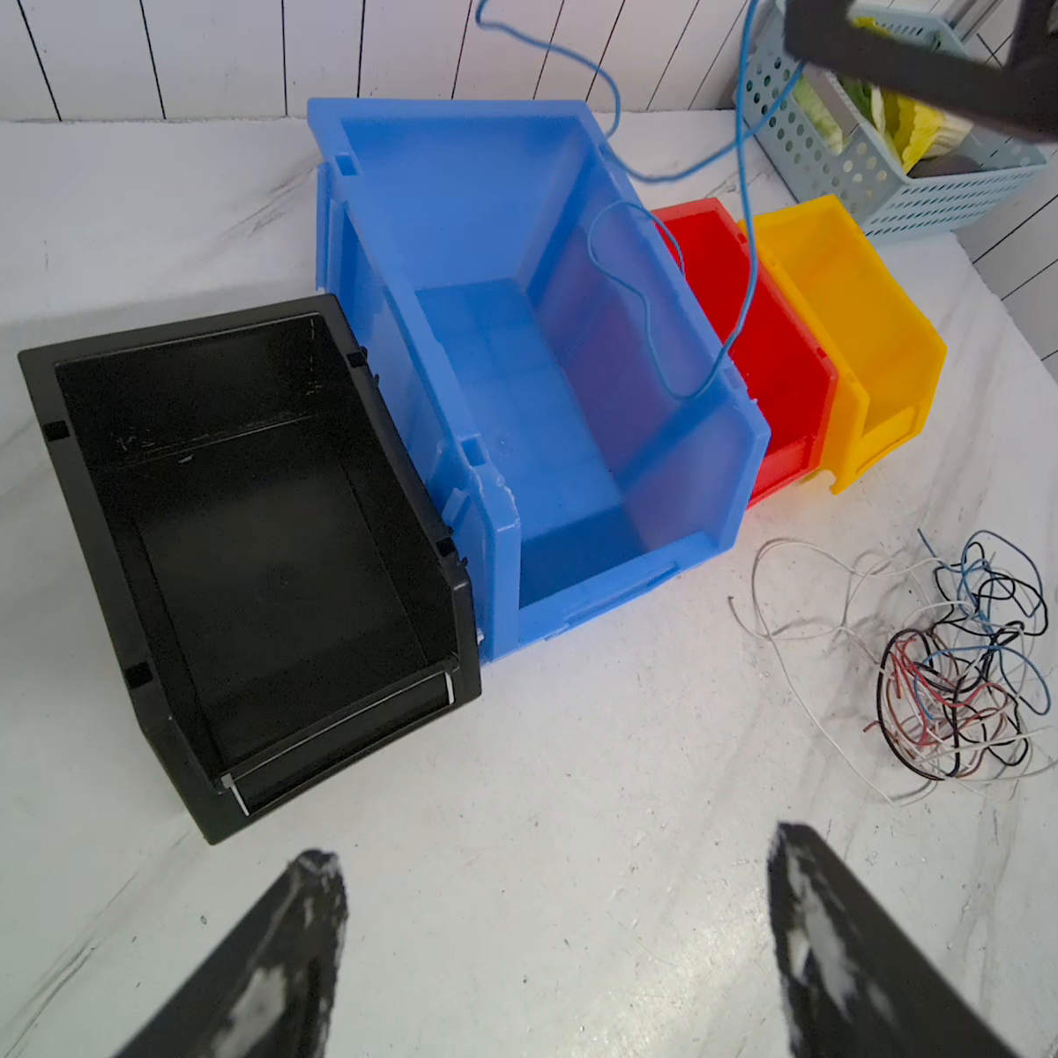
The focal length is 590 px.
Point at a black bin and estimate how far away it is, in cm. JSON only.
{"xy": [250, 585], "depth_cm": 28.4}
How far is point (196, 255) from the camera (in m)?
0.339
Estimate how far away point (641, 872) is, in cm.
30.5
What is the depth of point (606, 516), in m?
0.366
